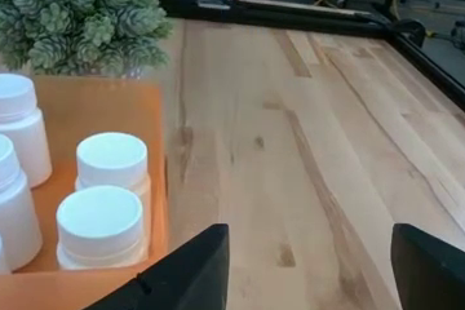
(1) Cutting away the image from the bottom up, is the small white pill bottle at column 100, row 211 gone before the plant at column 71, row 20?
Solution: yes
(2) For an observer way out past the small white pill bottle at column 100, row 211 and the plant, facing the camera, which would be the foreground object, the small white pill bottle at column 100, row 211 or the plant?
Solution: the plant
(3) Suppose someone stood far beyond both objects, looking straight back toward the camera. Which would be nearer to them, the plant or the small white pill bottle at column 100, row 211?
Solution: the plant
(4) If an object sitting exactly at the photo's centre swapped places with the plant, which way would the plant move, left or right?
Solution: right
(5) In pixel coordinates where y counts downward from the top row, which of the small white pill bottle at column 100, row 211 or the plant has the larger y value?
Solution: the small white pill bottle
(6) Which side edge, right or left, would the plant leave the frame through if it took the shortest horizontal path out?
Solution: left
